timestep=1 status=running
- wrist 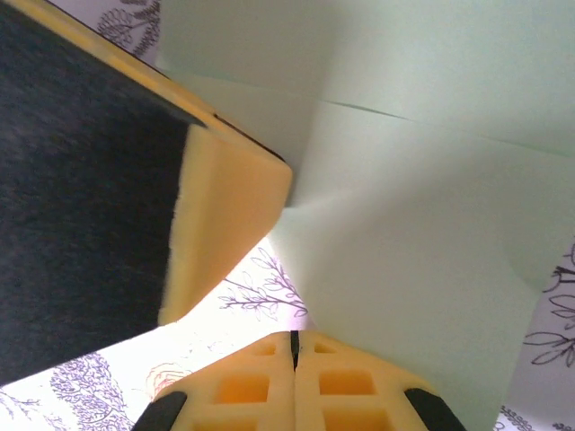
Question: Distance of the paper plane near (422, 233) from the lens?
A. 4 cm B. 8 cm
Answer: B

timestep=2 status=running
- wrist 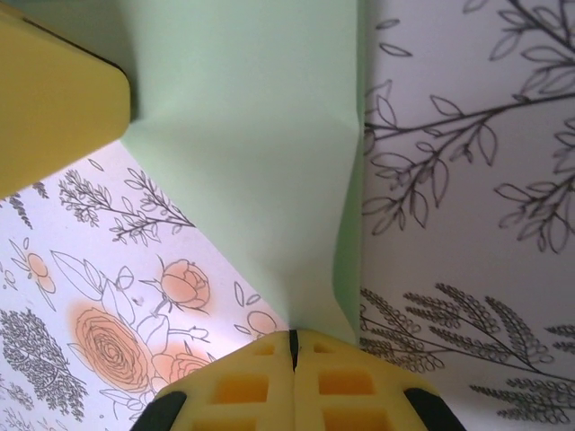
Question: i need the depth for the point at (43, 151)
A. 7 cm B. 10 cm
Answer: A

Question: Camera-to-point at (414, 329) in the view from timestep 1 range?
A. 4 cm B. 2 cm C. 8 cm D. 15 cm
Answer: C

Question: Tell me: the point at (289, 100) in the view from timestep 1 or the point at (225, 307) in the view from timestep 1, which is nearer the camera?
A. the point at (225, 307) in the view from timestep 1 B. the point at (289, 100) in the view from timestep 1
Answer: B

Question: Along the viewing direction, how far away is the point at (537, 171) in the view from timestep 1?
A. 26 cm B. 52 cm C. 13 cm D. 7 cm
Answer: D

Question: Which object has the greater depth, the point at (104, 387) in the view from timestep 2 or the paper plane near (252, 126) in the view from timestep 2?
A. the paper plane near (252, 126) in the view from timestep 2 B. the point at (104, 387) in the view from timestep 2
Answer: B

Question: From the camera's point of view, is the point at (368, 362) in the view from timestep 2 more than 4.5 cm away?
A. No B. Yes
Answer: B

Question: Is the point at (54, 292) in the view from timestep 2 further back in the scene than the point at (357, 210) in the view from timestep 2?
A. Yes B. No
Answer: A

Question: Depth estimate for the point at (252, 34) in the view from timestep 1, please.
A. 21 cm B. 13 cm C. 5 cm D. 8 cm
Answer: D

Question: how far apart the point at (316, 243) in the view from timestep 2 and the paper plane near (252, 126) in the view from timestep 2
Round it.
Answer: 3 cm

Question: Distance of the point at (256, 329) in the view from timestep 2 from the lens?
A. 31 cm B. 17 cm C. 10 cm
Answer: C

